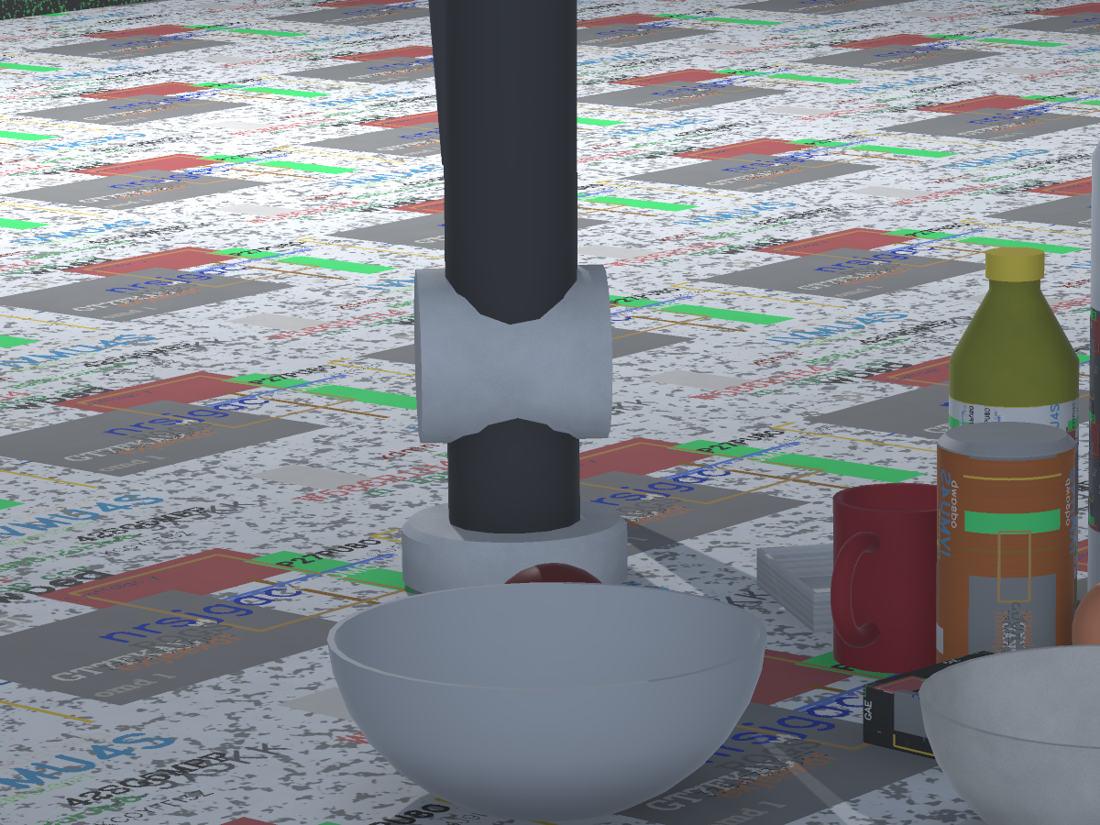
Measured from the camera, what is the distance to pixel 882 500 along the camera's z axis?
7.366 feet

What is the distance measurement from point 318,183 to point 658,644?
1819 millimetres

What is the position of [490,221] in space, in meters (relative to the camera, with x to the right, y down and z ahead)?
(-0.030, -0.098, 2.309)

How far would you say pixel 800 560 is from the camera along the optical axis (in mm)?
2382

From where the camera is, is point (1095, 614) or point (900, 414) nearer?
point (1095, 614)

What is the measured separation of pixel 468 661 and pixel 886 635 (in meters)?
0.239

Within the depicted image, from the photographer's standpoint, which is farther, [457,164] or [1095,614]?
[457,164]

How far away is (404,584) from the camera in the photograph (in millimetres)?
2394

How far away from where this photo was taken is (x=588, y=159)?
3.956m

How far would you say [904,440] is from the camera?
2.746 metres

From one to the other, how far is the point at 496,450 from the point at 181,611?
184 mm

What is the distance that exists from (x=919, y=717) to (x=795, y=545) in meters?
0.344

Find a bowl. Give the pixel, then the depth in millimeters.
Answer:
[547,728], 1896 millimeters

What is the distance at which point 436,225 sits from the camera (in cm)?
360.0

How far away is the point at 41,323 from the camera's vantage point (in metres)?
3.189

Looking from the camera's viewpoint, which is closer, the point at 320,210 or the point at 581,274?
the point at 581,274

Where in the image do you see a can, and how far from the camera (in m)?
[1005, 538], 2.134 m

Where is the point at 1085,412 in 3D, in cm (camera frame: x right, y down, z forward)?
(33.6, 0.0, 282.5)

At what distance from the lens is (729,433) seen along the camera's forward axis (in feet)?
9.106
